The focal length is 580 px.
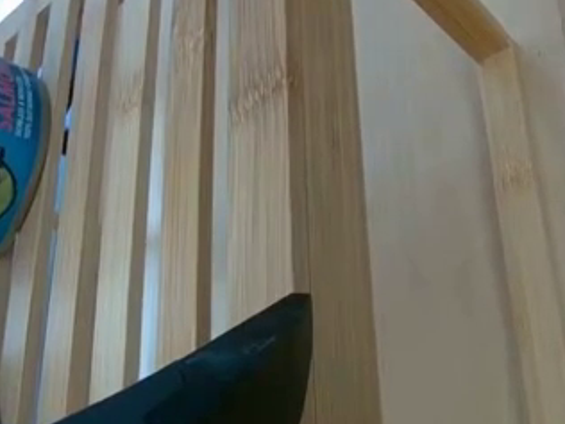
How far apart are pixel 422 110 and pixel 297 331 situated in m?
0.237

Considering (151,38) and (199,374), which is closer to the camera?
(199,374)

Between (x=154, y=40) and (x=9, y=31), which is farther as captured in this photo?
(x=9, y=31)

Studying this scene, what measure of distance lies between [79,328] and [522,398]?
0.579ft

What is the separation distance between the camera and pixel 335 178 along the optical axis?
13.4 centimetres

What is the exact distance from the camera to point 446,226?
28.3 cm

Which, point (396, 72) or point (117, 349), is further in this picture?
point (396, 72)

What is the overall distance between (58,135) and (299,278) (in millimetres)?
130

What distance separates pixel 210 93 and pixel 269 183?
39mm

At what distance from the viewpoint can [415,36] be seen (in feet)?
1.079

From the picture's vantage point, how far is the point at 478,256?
0.265m

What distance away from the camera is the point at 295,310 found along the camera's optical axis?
0.102m

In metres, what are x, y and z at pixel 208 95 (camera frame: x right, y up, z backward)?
(-0.018, 0.030, -0.156)

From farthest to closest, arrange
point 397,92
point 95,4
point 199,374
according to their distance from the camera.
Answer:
point 397,92
point 95,4
point 199,374

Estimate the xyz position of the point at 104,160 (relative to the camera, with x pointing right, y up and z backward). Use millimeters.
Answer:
(-52, 16, -189)

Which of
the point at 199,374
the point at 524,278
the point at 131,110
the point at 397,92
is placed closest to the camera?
the point at 199,374

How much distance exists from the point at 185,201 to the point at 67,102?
92 millimetres

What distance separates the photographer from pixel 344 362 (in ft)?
0.390

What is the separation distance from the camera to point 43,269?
198 millimetres

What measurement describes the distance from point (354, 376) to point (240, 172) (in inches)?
2.07

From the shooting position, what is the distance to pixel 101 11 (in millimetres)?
212

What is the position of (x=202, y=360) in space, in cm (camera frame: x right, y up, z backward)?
(-1.0, -2.0, -8.1)

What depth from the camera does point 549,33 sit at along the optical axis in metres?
0.268
